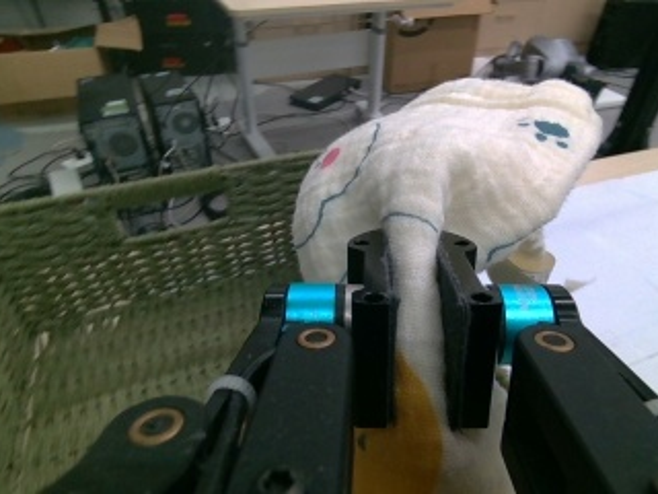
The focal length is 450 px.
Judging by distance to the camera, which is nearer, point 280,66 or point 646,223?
point 646,223

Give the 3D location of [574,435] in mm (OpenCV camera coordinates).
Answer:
(29, 22, 50)

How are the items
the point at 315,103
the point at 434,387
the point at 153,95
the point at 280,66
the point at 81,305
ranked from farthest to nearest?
the point at 315,103 → the point at 280,66 → the point at 153,95 → the point at 81,305 → the point at 434,387

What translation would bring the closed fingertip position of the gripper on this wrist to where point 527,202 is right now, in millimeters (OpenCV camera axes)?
(36, -18, 9)

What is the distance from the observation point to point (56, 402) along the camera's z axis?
0.322 meters

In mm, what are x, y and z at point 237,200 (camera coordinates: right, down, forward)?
(-72, -37, 362)

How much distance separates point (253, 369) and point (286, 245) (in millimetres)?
340

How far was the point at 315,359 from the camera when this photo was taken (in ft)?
0.216

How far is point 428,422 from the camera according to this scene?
84mm

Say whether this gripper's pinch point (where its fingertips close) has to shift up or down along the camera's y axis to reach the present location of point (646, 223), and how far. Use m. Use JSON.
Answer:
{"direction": "up", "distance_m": 0.034}

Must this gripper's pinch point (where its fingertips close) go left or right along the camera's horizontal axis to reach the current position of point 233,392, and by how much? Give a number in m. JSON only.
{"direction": "left", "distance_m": 0.033}

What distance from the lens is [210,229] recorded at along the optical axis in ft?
1.217

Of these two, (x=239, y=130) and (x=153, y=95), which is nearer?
(x=153, y=95)

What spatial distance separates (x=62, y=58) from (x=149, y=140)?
886mm

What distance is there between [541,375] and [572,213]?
51.9 cm

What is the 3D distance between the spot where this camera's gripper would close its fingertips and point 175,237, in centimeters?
29.0

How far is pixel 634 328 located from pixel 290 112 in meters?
2.017

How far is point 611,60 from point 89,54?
9.629 ft

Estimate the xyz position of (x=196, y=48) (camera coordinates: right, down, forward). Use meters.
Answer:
(-0.686, -1.036, 2.363)

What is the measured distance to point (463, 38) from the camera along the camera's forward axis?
230.3 centimetres

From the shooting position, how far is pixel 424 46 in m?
2.268

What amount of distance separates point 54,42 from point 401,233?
248.4cm

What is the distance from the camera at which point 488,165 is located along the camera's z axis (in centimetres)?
11.8

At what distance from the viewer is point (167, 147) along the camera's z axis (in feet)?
5.000

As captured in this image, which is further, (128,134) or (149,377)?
(128,134)

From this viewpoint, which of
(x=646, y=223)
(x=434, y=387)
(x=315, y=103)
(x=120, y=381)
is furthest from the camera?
(x=315, y=103)

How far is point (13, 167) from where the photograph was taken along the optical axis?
1698mm
